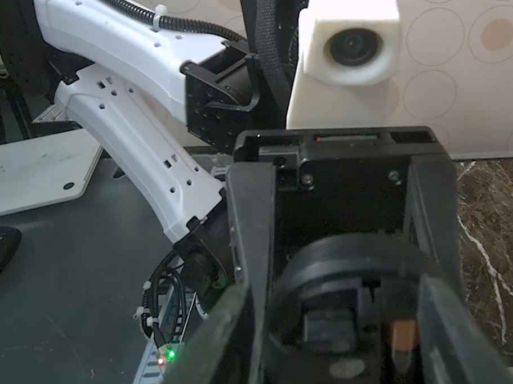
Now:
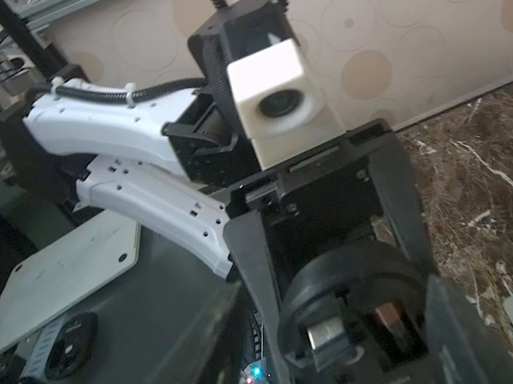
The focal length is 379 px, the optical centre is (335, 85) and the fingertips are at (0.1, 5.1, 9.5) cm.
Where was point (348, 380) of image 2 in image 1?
out of view
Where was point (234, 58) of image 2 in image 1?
out of view
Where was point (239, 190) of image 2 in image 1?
[255, 139]
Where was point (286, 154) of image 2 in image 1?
[318, 123]
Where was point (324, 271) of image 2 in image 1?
[351, 251]
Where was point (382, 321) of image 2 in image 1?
[392, 341]
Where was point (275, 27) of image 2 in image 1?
out of view
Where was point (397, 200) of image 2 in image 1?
[433, 216]
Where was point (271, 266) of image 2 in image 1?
[271, 229]
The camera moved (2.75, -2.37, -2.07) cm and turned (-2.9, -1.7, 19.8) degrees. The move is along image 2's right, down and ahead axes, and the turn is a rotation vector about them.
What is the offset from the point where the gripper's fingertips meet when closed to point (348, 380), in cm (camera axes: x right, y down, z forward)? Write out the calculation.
Match in image 1: out of view, so can't triangulate
Estimated depth ≈ 14.3 cm
Right of the camera ≈ 0.5 cm
Down from the camera ≈ 10.4 cm
From the fingertips = (right, down, depth) - fingertips = (0.5, 10.4, 14.3) - (0.1, 5.1, 9.5) = (0.4, 5.3, 4.8) cm
Between the fingers? no
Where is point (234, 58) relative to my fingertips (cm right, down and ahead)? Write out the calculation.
Match in image 1: out of view, so can't triangulate
Estimated depth ≈ 15.6 cm
Right of the camera = (x - centre x) * depth / focal length = (234 - 335) * 15.6 / 379 = -4.2 cm
Down from the camera = (y - centre y) * depth / focal length = (58 - 85) * 15.6 / 379 = -1.1 cm
From the fingertips = (right, down, depth) - fingertips = (-4.2, -1.1, 15.6) - (0.1, 5.1, 9.5) = (-4.3, -6.2, 6.1) cm
Between the fingers? no
